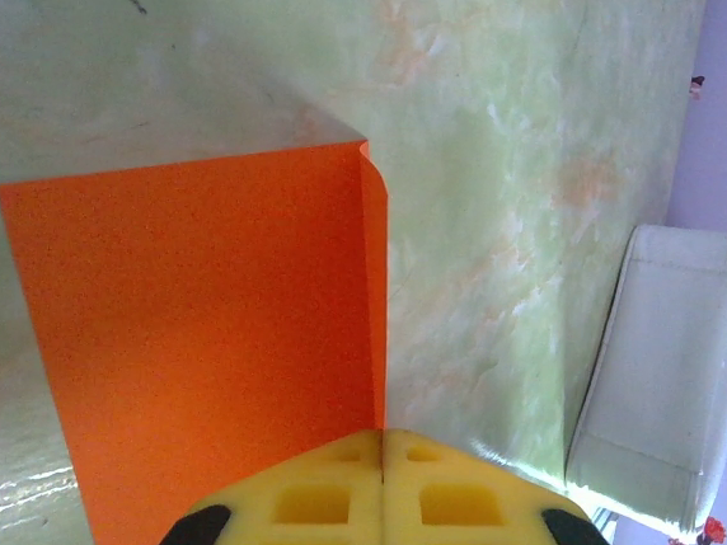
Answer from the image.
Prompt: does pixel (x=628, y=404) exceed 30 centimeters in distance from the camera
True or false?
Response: true

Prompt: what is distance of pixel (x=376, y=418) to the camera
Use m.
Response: Roughly 0.182 meters.

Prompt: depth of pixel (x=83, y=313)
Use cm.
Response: The camera is 10.0 centimeters from pixel (x=83, y=313).

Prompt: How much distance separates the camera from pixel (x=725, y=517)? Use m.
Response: That's 0.576 meters.

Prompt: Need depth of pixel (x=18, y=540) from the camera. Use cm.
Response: 9.9 centimeters, roughly.

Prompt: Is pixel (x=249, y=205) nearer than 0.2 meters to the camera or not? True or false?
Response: true

